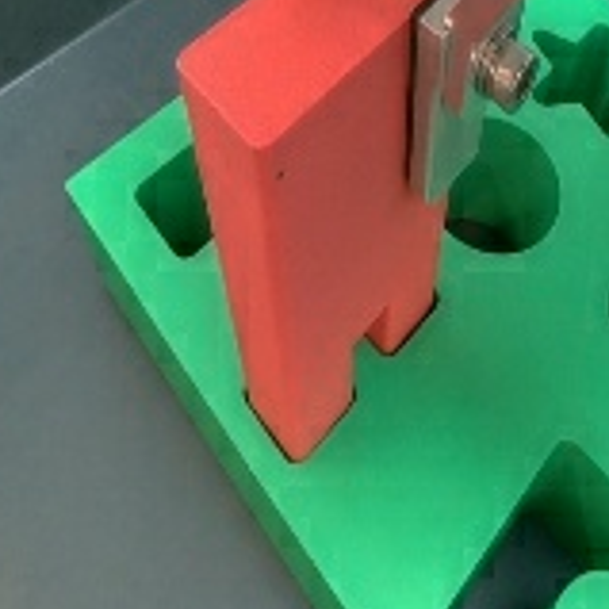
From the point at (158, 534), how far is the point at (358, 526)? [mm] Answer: approx 87 millimeters
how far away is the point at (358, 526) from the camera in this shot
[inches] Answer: It's about 6.8 inches away.
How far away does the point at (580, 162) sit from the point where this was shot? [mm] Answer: 223 millimeters.
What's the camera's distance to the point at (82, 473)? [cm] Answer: 23.7 centimeters or so.
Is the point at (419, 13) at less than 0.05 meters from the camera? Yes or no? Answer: no
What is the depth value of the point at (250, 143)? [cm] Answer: Around 10.3 centimeters.
